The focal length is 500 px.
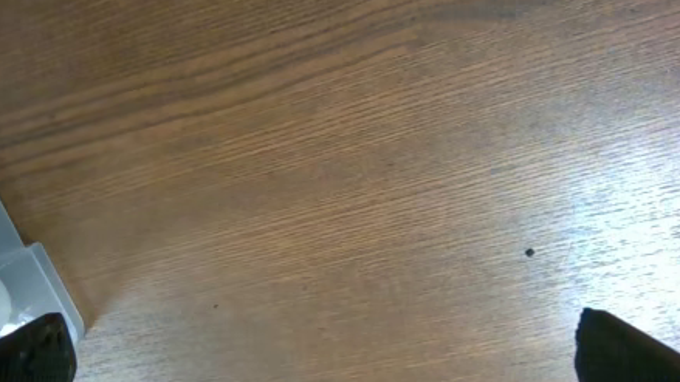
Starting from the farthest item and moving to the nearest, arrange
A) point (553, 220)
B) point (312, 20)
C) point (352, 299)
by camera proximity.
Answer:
point (352, 299) > point (553, 220) > point (312, 20)

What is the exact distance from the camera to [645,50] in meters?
0.237

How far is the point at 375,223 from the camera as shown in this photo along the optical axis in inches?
10.79

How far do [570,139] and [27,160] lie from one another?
0.945 feet

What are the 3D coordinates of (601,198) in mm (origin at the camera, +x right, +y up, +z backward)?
(134, -4, -265)

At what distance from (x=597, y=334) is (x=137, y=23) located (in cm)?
23.4

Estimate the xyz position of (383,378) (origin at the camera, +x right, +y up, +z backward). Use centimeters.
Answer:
(2.6, -11.2, -31.1)

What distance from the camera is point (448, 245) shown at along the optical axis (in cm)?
27.7

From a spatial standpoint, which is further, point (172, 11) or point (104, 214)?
point (104, 214)

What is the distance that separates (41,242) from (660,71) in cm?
34.0

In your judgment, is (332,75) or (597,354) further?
(332,75)

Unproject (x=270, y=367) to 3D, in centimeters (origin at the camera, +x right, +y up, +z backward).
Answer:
(-4.3, -10.7, -31.2)

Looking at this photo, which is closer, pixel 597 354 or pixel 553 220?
pixel 597 354

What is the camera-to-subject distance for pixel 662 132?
25.1 cm

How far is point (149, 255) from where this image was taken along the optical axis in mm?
286

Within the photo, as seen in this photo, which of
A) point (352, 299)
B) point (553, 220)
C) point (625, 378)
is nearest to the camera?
point (625, 378)

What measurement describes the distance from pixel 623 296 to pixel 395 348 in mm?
128

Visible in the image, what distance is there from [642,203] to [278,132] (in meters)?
0.190

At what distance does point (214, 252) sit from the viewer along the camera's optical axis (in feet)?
0.932

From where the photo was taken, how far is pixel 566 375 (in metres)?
0.305

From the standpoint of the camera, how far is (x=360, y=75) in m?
0.245

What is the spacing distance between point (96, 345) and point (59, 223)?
0.084 metres

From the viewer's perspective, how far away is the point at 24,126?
0.260 meters
